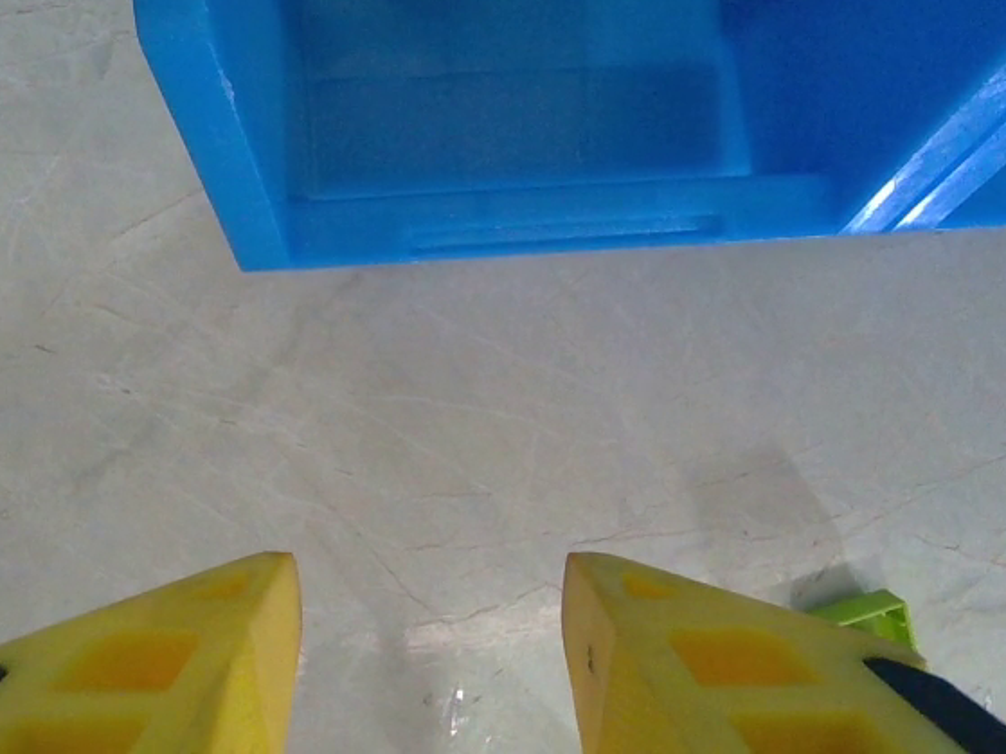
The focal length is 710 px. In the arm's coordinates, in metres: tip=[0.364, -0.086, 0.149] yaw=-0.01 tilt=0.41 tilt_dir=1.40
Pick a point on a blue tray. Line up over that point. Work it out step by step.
Blue tray: pixel (661, 65)
Where the gripper would land: (398, 415)
Gap right in the image ≈ 0.080 m
Gap up in the image ≈ 0.107 m
Image right, in the arm's axes = (cos(yaw), sin(yaw)) = (cos(-0.01), sin(-0.01)) = (1.000, -0.010)
Image up, in the arm's axes = (-sin(yaw), cos(yaw)) = (0.010, 1.000)
Move = gap right × image right + gap up × image up = 0.080 × (1.000, -0.010) + 0.107 × (0.010, 1.000) = (0.081, 0.106) m
New position = tip + move = (0.364, -0.086) + (0.081, 0.106) = (0.445, 0.020) m
Length of the move = √(0.081² + 0.106²) = 0.133 m
Lined up to begin with (within 0.02 m)? 0.133 ≥ 0.02, so no
